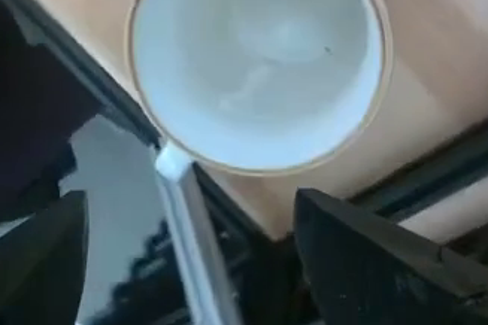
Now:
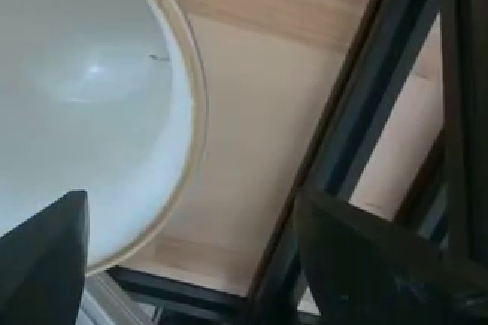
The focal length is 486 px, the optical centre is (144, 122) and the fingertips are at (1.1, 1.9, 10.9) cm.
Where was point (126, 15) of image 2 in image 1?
[327, 10]
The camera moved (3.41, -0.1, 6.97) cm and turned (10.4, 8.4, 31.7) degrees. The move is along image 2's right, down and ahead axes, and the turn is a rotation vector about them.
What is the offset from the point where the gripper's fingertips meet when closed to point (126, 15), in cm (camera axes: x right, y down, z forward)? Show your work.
Same point in image 1: (327, 10)
Lens distortion: small
Corrected for the turn = (327, 10) rotated by (-10.4, -8.4, -31.7) degrees = (191, 43)
Disparity in x = 191 - 126 = 65 px
Pixels from centre = 191 - 144 = 47 px
Depth = (focal length * move right - pixels from centre * move ahead) / disparity = (486 * 3.41 - 47 * 6.97) / 65 = (1657.26 - 327.59) / 65 = 1329.67 / 65 = 20.5 cm
Right of the camera = (x - centre x) * depth / focal length = (126 - 144) * 20.5 / 486 = -0.8 cm
Down from the camera = (y - centre y) * depth / focal length = (15 - 122) * 20.5 / 486 = -4.5 cm
Offset = (right, down, depth) - fingertips = (-0.8, -4.5, 20.5) - (1.1, 1.9, 10.9) = (-1.9, -6.4, 9.6) cm
Would closing now pinch that exact spot? no
